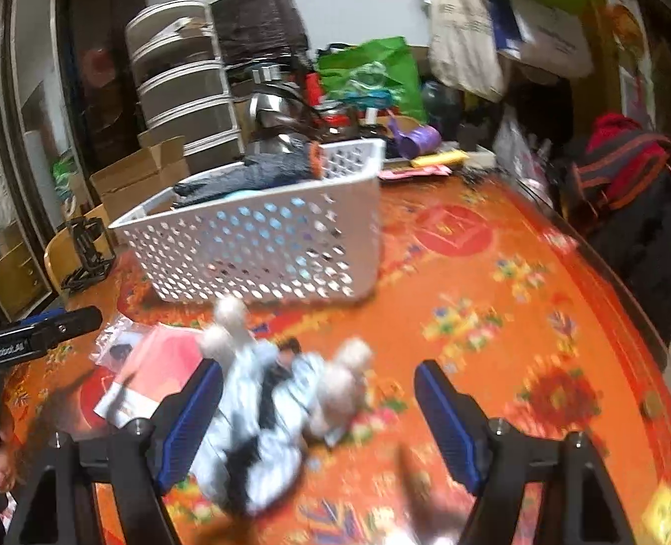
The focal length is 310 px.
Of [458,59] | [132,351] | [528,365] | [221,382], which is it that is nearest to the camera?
[221,382]

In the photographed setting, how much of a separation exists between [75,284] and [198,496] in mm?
539

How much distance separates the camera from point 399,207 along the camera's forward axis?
19.01 inches

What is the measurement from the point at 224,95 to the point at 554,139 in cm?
95.1

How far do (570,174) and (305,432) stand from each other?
80.7cm

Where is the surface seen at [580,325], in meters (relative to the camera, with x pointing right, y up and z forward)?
(0.221, -0.045, 0.206)

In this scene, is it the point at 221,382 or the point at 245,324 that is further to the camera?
the point at 245,324

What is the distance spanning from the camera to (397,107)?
1010mm

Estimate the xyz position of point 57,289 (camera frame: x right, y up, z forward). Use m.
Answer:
(-0.621, -0.034, 0.473)

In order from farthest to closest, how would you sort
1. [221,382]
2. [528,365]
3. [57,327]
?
[528,365], [57,327], [221,382]

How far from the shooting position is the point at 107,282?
0.460 m

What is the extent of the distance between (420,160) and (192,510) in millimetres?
655

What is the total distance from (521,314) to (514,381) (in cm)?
7.7

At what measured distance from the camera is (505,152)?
723mm

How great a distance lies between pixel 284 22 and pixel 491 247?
3.718ft

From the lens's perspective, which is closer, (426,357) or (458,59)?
(426,357)

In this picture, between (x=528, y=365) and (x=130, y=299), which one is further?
(x=130, y=299)

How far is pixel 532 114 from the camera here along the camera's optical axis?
2.272ft

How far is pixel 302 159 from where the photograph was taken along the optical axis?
1.032ft

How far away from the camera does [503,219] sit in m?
0.398

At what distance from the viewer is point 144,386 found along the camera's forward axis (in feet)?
0.691

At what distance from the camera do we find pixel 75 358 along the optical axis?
28.2cm

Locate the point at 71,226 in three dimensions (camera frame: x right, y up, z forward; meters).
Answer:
(-0.501, 0.094, 0.417)
